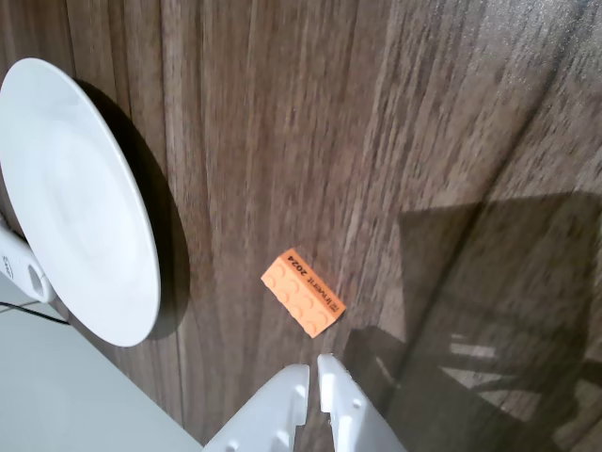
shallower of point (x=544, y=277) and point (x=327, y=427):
Point (x=544, y=277)
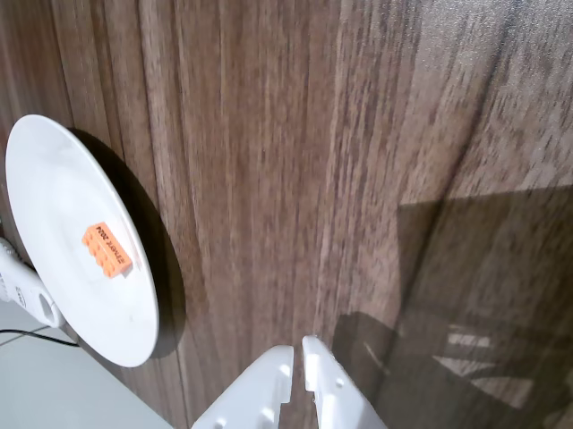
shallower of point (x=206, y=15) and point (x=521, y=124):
Point (x=521, y=124)
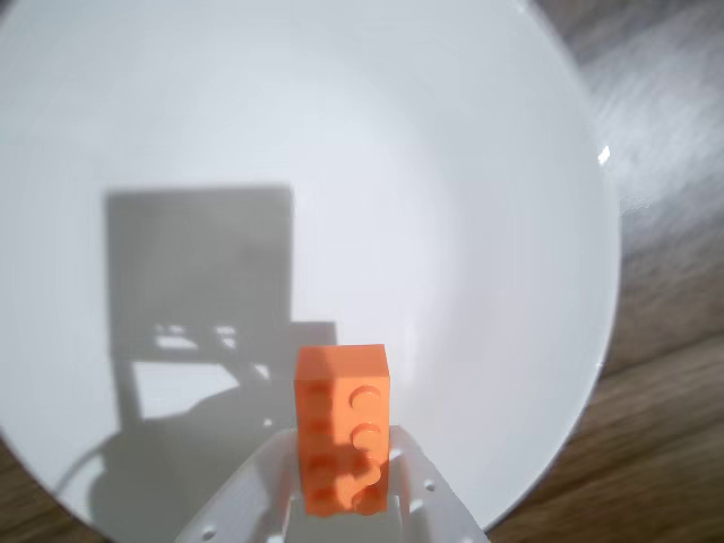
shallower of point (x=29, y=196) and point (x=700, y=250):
Point (x=700, y=250)
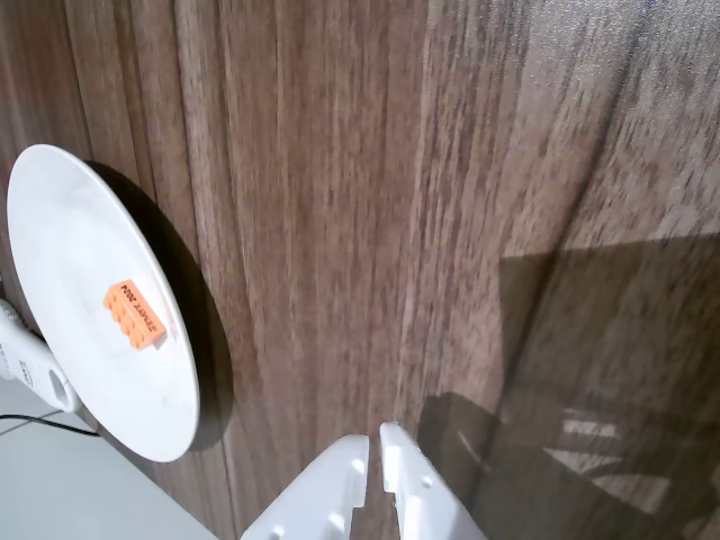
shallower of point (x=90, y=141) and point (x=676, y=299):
Point (x=676, y=299)
